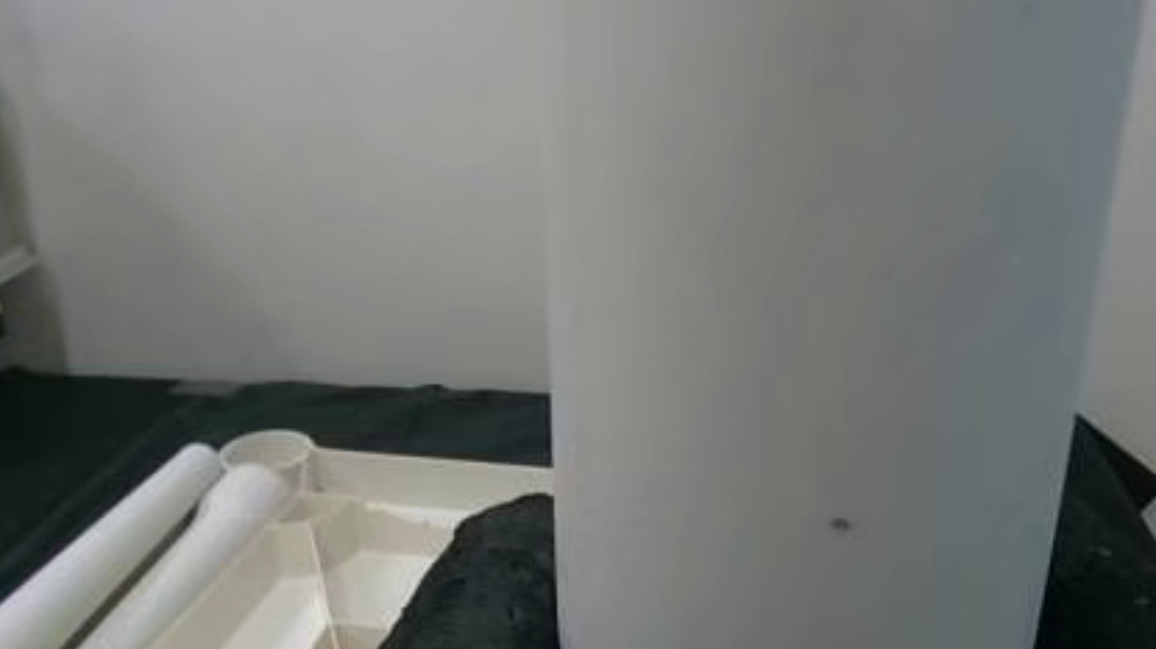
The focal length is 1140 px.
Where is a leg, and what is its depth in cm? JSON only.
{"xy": [837, 458], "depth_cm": 5.7}
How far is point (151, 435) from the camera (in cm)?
70.9
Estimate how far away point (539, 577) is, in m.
0.08
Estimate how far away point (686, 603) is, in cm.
6.1
